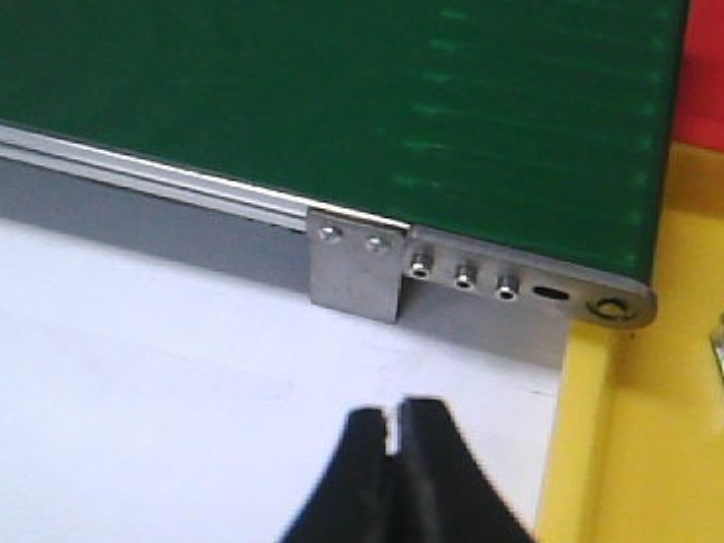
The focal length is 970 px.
**Question:** How much distance separates the camera from pixel (327, 77)? I need it in m.
**Answer:** approx. 0.325 metres

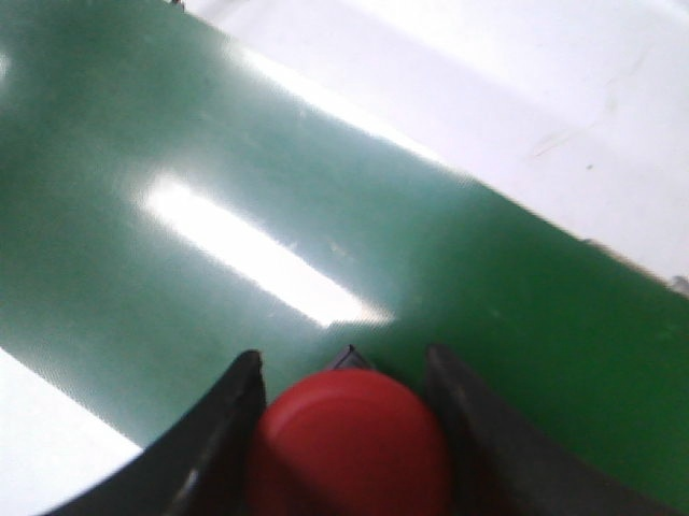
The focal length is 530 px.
**Question:** How much distance separates the camera from pixel (610, 152)? I need it in m.
**Answer:** approx. 0.273 metres

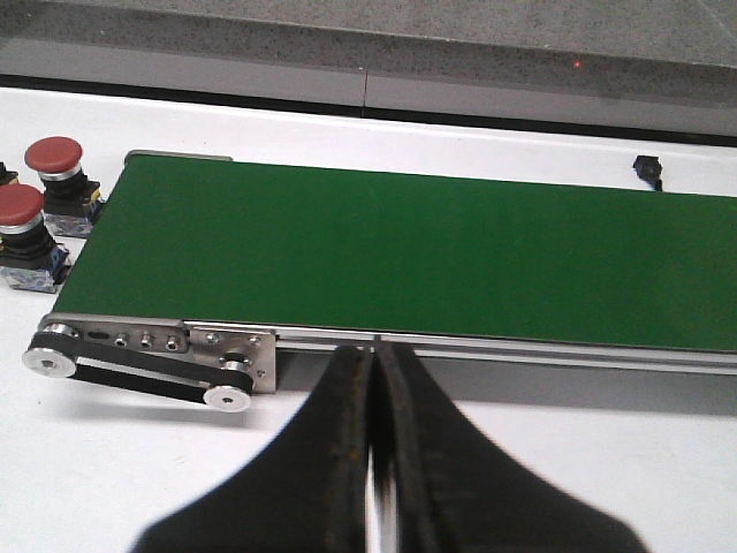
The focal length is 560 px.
**Question:** How much distance separates the camera from pixel (627, 504)? I need it in m.
**Answer:** approx. 0.343 metres

